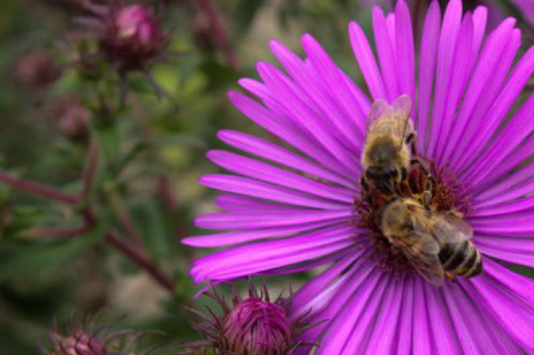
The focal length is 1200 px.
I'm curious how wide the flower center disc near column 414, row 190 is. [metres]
The physical width of the flower center disc near column 414, row 190 comes out to 0.014 meters.
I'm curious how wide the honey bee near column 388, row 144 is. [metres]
The physical width of the honey bee near column 388, row 144 comes out to 0.006 meters.
